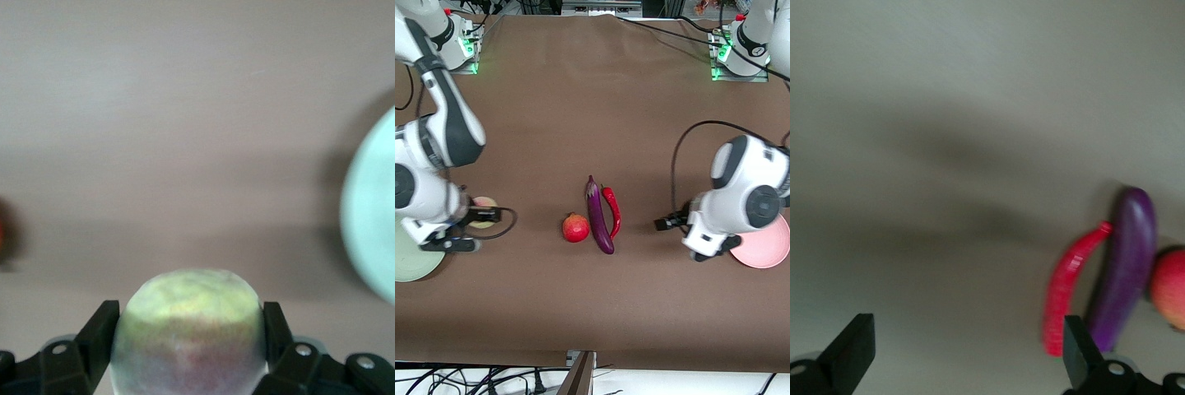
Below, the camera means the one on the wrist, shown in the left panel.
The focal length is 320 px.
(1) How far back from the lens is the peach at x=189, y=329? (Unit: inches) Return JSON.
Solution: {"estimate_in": 5.0}
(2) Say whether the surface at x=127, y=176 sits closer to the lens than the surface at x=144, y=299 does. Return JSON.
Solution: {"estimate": false}
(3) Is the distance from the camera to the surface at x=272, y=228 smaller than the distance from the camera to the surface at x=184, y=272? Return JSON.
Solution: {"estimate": false}
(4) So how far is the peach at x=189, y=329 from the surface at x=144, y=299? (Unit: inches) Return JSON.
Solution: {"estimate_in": 1.1}
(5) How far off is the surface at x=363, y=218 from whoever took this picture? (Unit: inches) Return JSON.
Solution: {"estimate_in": 11.1}
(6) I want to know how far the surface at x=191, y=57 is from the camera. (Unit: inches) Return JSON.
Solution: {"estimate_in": 11.2}
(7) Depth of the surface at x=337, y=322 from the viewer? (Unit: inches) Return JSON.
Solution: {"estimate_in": 12.8}
